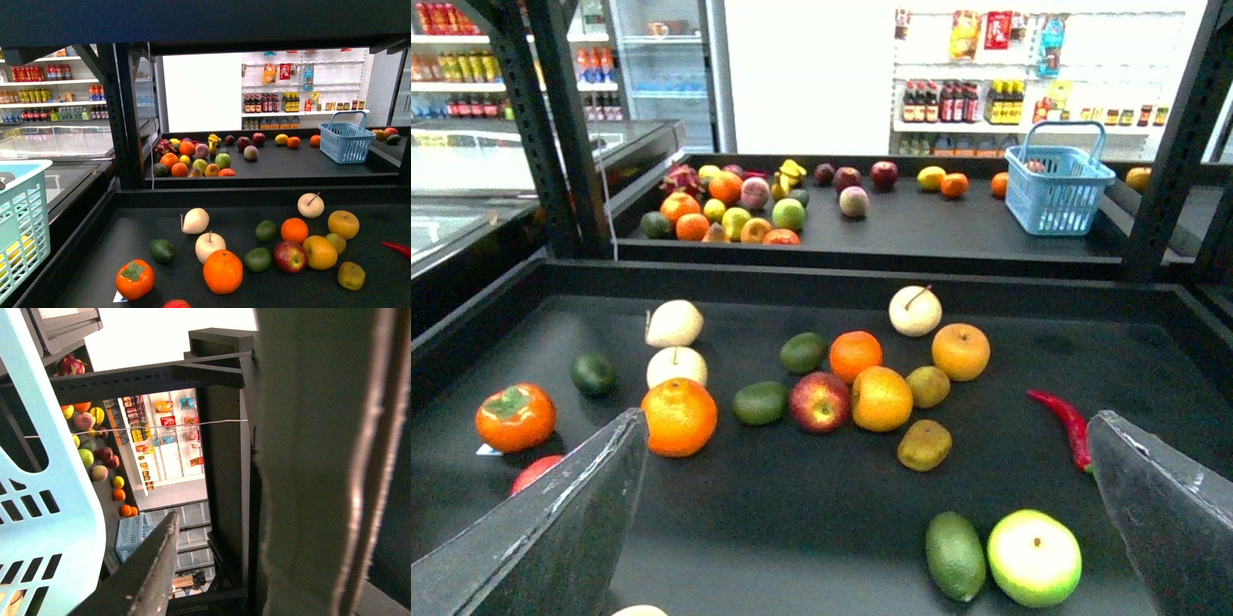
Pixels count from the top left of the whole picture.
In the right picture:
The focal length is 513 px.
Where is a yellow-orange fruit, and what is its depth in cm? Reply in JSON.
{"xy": [883, 399], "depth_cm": 66.8}
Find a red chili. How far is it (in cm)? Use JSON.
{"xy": [1074, 425], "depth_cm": 66.8}
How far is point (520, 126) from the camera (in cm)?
88.9
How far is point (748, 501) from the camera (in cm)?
60.0
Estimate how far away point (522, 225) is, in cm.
108.3
